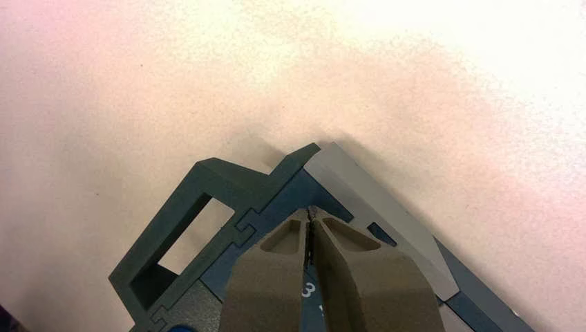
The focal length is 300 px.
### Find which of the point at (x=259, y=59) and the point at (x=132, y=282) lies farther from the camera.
point at (x=259, y=59)

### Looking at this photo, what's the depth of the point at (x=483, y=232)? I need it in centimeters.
22.1

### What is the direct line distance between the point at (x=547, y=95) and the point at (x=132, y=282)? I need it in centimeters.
31.4

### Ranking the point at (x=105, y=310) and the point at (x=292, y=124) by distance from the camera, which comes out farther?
point at (x=105, y=310)

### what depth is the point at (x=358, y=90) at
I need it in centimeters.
22.7

